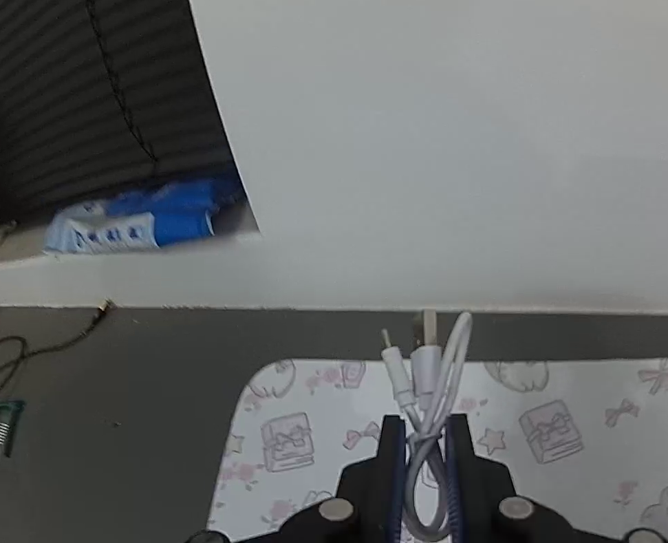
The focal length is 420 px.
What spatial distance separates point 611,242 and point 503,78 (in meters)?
0.144

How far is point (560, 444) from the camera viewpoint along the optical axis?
0.230 m

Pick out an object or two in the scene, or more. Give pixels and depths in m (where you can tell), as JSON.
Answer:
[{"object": "grey desk", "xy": [126, 413], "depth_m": 0.328}, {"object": "patterned pink mat", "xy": [621, 482], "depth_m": 0.197}, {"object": "coiled white cable", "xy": [432, 407]}, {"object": "blue packet", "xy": [139, 224], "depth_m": 0.319}]

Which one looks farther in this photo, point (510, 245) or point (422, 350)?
point (510, 245)

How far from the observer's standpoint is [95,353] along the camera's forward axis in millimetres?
391

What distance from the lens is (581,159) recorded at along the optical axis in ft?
0.699

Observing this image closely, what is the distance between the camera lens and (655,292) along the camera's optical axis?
0.874 ft

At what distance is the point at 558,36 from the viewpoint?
169 mm

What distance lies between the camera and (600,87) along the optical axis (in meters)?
0.179

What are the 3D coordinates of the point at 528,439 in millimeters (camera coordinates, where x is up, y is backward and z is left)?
(-110, -239, -125)

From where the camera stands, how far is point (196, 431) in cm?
30.2

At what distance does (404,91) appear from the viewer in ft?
0.706

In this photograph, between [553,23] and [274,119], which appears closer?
[553,23]

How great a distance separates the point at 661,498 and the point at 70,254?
547 mm

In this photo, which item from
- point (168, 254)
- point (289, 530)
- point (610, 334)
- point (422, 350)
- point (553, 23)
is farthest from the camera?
point (168, 254)

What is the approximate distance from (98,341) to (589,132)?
1.555 ft

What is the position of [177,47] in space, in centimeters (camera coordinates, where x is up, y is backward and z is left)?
(15.8, -25.6, 11.8)

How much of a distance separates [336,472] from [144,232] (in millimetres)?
232
